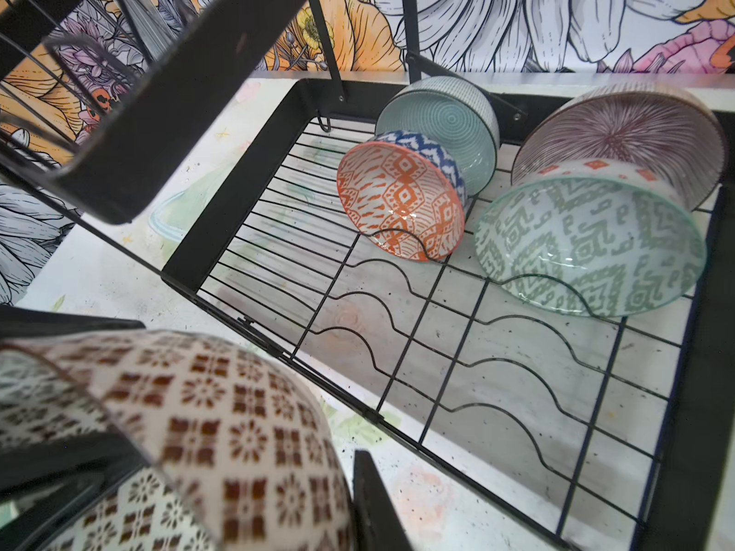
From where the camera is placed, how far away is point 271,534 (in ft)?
0.145

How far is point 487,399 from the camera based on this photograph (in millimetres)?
252

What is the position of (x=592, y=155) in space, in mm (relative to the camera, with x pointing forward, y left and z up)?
(279, -179, 90)

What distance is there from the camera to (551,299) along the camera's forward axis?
0.263 m

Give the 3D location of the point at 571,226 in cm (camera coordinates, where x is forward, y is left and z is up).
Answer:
(25.7, -15.2, 3.4)

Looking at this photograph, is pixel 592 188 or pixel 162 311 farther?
pixel 162 311

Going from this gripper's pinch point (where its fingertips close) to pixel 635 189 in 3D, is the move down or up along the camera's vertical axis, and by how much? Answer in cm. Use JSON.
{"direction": "up", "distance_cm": 9.5}

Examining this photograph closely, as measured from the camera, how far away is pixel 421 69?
299mm

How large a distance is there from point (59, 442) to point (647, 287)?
0.298 meters

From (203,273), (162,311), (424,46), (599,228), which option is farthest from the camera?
(424,46)

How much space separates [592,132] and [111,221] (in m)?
0.322

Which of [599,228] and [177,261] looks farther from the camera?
[177,261]

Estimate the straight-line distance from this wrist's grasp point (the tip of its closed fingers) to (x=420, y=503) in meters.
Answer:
0.183

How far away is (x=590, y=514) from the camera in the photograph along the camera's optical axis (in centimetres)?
21.2

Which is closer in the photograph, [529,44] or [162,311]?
[162,311]

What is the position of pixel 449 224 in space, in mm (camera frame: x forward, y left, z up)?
(282, -69, 40)

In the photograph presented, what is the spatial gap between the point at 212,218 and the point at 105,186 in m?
0.282

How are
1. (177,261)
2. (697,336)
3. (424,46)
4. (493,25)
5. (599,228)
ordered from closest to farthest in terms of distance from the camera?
1. (697,336)
2. (599,228)
3. (177,261)
4. (493,25)
5. (424,46)

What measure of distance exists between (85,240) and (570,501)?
67.7cm

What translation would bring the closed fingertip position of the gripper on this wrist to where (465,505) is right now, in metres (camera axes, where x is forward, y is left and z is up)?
(0.135, -0.081, -0.102)

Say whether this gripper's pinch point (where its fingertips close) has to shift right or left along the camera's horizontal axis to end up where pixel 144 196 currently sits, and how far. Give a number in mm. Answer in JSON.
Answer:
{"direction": "left", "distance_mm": 47}

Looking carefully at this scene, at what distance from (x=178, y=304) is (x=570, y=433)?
40.8 cm

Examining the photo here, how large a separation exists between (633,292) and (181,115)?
0.275m

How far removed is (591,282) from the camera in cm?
25.4

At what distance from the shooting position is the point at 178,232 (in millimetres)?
417

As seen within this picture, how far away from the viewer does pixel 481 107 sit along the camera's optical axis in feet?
0.810

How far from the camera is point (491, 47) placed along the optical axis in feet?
1.356
